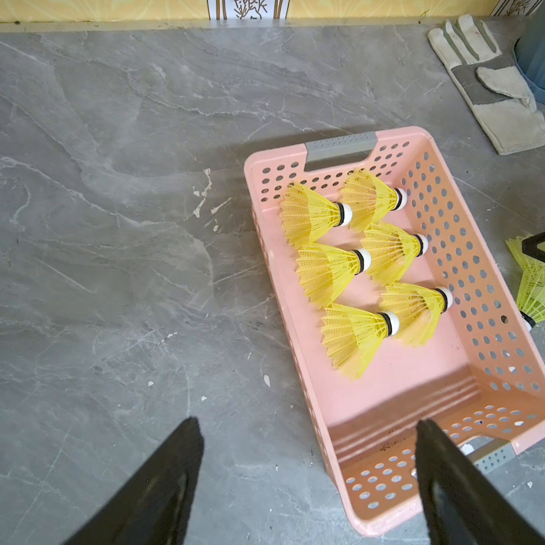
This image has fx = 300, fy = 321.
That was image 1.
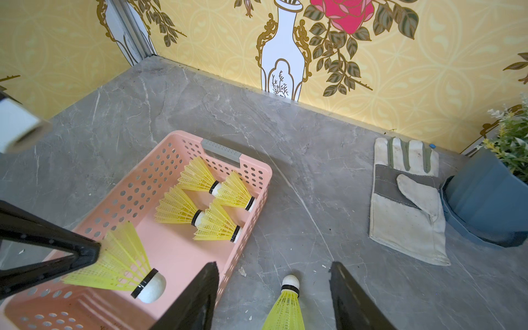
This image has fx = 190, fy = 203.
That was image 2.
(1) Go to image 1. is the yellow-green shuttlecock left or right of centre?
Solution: right
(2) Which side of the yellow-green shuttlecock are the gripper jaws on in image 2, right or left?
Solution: right
